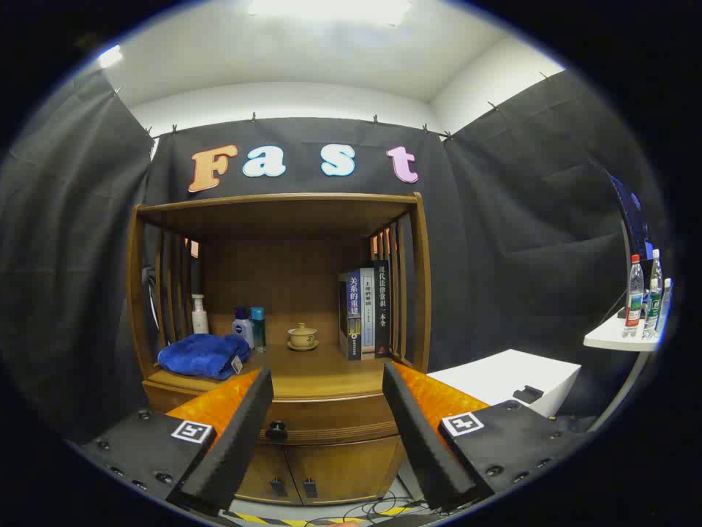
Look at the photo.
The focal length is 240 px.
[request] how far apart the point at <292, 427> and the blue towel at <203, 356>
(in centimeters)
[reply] about 24.1 centimeters
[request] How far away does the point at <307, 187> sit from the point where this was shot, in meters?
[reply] about 1.278 meters
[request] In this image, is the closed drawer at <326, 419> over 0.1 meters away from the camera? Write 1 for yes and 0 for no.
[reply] 1
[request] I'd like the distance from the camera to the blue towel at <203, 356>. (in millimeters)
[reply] about 384 millimeters
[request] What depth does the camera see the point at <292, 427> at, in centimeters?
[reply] about 32.8 centimeters
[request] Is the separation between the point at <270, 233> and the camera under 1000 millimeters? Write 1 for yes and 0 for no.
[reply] 1
